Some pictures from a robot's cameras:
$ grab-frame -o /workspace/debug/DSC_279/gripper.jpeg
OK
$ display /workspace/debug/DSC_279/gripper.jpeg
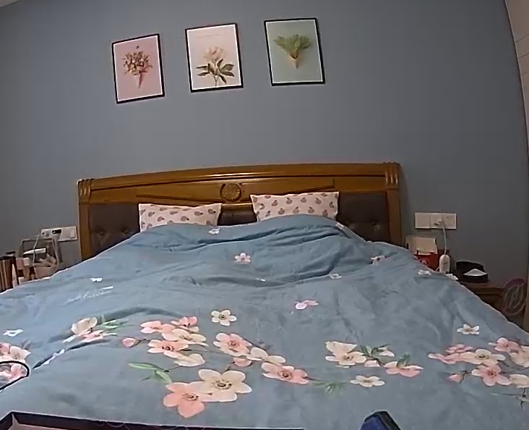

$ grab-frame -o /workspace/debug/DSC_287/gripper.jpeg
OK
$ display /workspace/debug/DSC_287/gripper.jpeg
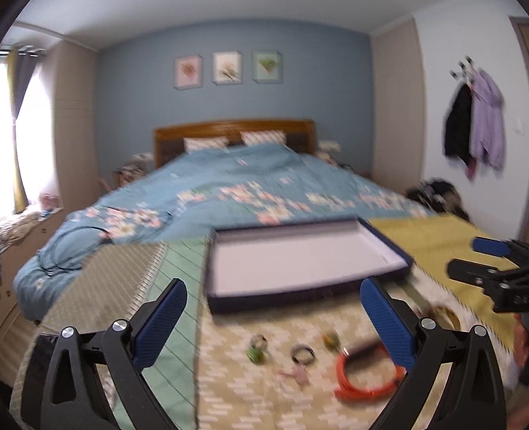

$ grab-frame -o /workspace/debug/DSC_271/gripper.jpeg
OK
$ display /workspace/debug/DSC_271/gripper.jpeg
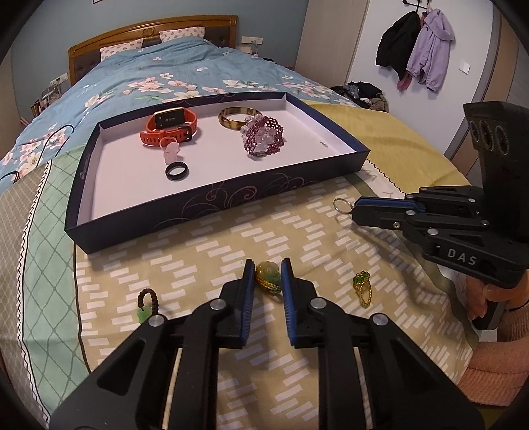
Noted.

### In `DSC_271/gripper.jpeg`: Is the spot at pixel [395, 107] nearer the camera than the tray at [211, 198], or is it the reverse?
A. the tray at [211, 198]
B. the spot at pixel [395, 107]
A.

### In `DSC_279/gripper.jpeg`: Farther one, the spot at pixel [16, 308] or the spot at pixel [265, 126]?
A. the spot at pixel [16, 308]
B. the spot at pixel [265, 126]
B.

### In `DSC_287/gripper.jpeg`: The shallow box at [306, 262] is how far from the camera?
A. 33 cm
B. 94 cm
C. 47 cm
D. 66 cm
A.

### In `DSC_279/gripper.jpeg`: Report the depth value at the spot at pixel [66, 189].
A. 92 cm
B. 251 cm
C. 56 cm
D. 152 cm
B.

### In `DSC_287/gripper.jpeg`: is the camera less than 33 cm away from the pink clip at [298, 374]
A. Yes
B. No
A.

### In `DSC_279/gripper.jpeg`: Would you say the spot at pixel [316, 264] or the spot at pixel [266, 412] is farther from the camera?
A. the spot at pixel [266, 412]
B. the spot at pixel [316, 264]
B.

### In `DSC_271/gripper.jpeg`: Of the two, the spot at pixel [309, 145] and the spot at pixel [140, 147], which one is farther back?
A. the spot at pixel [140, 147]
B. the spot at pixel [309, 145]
B.

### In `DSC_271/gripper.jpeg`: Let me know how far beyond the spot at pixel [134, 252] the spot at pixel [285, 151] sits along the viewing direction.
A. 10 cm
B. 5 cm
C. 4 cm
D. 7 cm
A.

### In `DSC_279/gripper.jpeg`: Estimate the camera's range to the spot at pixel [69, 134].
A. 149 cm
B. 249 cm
B.

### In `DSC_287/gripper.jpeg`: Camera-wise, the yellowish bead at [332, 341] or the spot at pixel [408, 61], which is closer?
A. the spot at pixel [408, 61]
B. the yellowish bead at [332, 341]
B.

